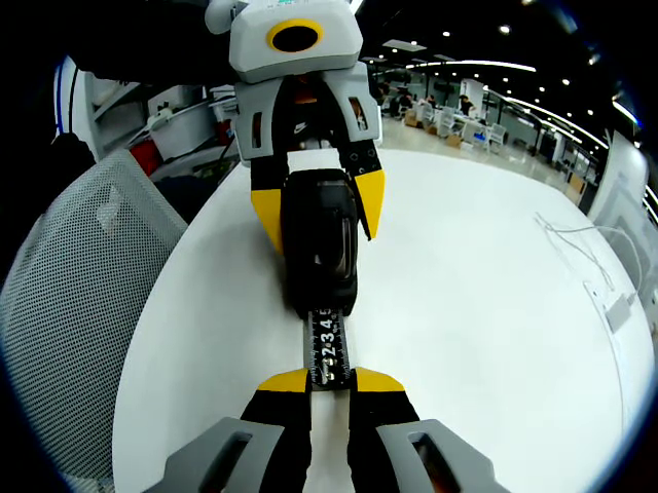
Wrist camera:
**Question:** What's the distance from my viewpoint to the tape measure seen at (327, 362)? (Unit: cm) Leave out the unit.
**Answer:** 11.7

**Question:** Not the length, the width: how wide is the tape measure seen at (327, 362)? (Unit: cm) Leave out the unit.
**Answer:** 2.2

